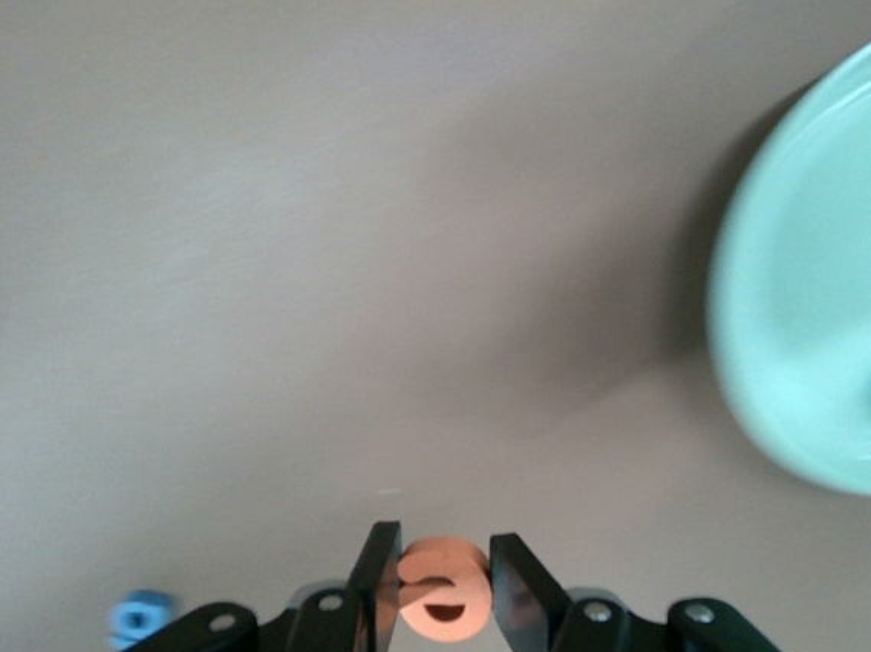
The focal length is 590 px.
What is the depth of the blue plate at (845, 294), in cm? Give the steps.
Actual span: about 17.4 cm
Edges: (844, 63), (844, 489)
Span in the image = 489 - 63 = 426 px
Depth = focal length * actual span / span in the image = 590 * 17.4 / 426 = 24.1 cm
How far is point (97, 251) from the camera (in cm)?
24.1
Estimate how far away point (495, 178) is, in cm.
23.7
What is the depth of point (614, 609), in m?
0.112
